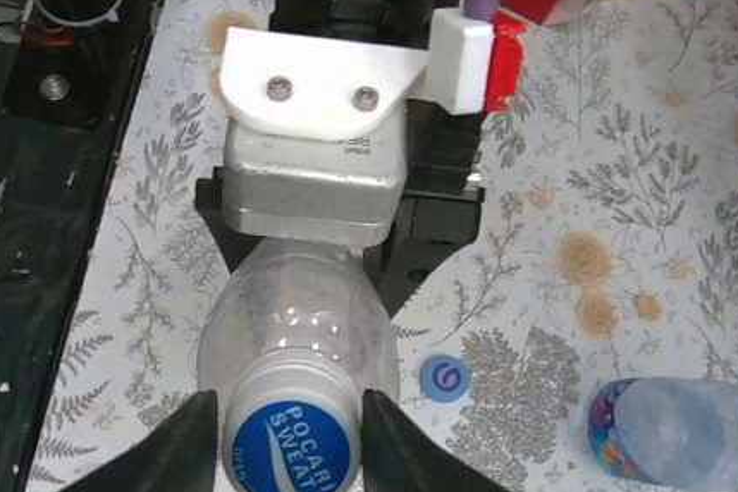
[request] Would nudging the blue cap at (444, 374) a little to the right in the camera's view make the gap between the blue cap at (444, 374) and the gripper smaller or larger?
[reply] larger
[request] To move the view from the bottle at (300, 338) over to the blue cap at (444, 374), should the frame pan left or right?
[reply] right
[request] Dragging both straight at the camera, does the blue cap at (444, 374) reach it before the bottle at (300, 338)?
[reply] no
